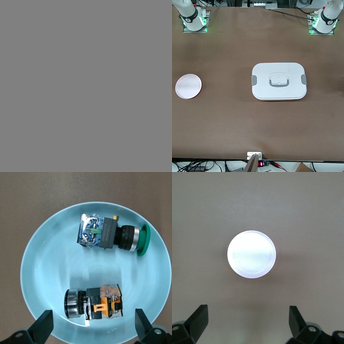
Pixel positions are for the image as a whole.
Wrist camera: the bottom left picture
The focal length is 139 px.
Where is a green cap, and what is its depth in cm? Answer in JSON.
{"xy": [143, 240], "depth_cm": 15.5}
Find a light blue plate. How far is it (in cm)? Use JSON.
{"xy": [52, 265], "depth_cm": 18.1}
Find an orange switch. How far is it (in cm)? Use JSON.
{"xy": [95, 303], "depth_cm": 15.7}
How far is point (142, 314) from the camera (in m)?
0.14
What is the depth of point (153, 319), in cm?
18.5
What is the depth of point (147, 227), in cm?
15.2
